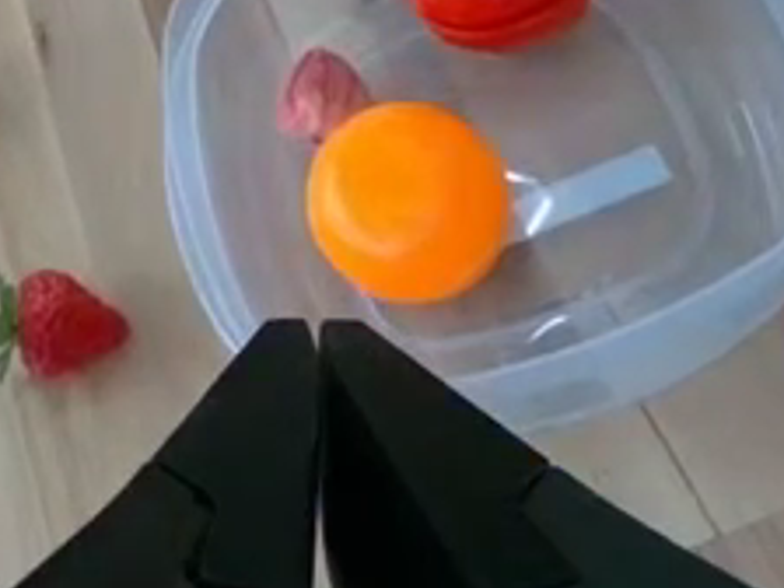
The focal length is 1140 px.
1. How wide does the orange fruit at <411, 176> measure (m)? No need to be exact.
Maybe 0.05 m.
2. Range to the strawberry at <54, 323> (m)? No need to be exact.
Estimated at 0.34 m.
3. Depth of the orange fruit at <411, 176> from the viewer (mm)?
Around 289 mm.
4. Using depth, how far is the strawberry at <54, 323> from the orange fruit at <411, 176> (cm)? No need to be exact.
roughly 12 cm
